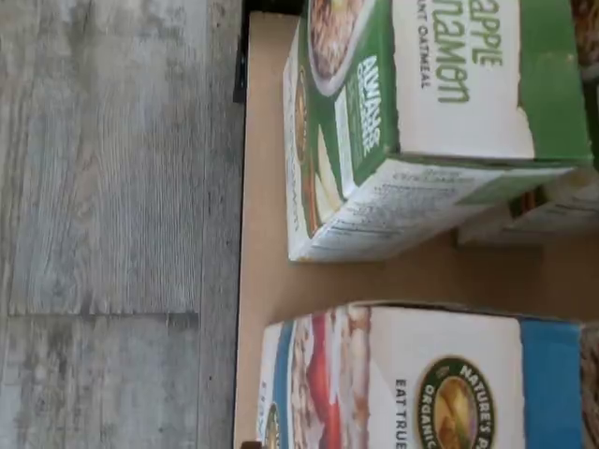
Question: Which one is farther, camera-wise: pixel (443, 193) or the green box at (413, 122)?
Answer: Between pixel (443, 193) and the green box at (413, 122), the more distant from the lens is pixel (443, 193).

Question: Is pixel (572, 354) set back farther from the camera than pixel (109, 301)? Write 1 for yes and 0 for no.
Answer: 0

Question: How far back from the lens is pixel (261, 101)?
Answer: The distance from the camera to pixel (261, 101) is 37 cm.

